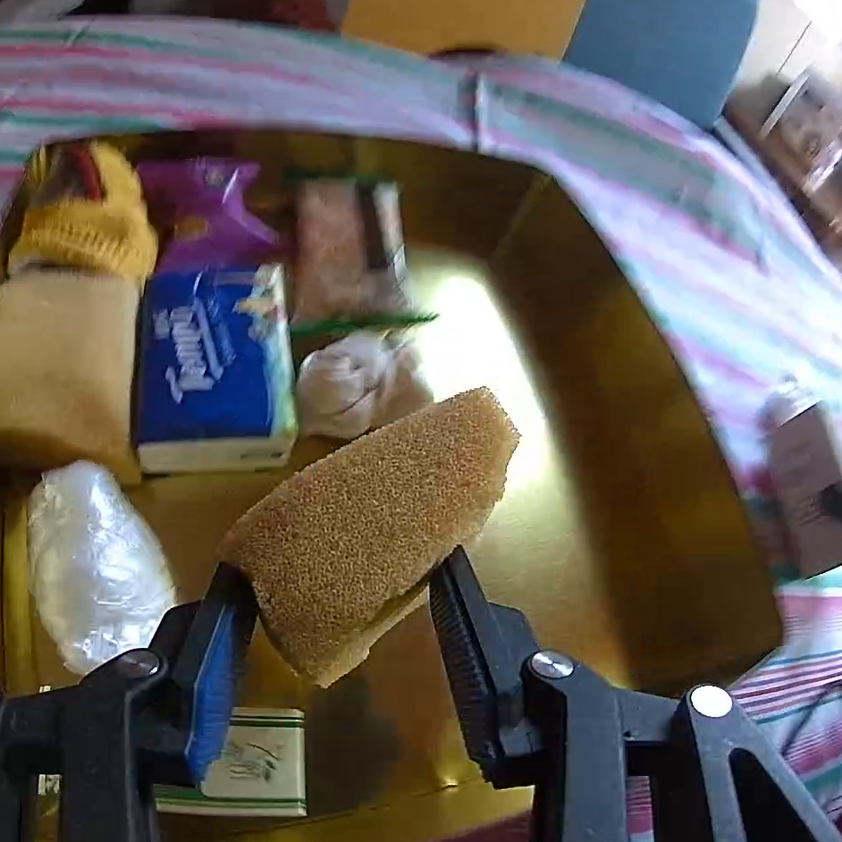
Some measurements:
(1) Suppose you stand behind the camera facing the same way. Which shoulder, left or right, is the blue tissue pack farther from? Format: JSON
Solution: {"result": "right"}
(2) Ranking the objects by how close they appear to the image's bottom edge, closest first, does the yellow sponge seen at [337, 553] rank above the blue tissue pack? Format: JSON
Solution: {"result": "yes"}
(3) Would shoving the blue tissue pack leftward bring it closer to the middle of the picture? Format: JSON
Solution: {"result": "no"}
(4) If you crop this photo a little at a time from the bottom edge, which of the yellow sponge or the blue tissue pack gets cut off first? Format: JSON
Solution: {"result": "the yellow sponge"}
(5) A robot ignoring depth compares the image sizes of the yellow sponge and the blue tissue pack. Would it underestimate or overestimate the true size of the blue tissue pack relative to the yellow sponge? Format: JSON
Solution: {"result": "underestimate"}
